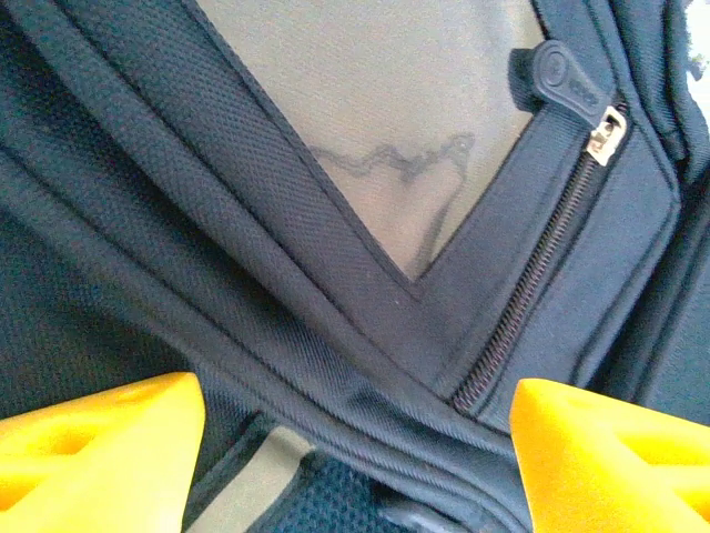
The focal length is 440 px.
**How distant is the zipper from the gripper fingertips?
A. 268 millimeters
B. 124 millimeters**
B.

